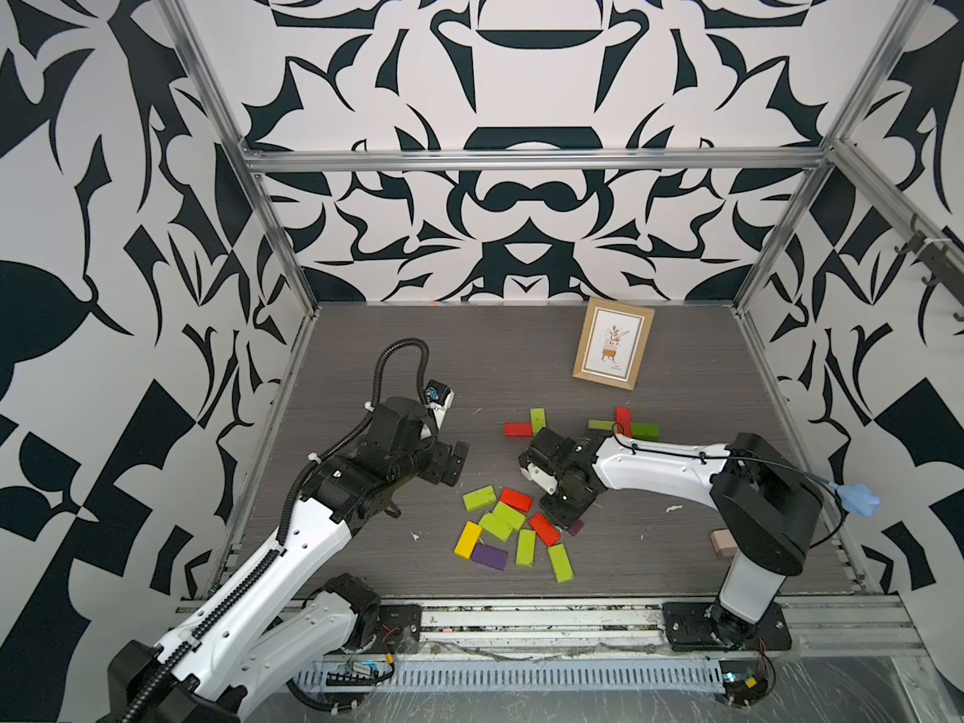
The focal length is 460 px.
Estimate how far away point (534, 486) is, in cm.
82.5
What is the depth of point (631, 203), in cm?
105.2
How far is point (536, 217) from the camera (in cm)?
107.4
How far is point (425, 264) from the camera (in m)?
1.174
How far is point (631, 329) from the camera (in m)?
1.015
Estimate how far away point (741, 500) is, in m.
0.465
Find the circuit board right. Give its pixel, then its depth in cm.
(746, 681), 71.8 cm
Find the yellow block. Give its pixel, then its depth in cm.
(466, 544), 83.6 cm
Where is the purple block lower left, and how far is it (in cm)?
(488, 556), 83.0 cm
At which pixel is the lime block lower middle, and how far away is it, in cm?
(526, 538), 84.4 cm
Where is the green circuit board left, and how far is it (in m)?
(366, 673), 0.712 m
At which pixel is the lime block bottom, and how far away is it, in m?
(558, 553), 0.825 m
